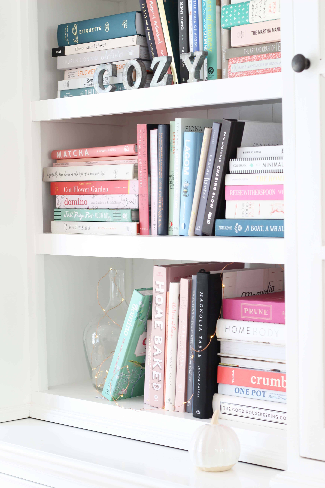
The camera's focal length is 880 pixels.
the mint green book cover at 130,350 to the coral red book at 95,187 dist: 0.33m
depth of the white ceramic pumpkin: 1.43m
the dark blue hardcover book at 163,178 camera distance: 1.64m
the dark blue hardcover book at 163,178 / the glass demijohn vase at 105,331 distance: 0.36m
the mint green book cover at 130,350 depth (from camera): 1.69m
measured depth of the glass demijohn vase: 1.80m
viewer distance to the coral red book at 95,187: 1.74m
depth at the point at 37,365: 1.77m
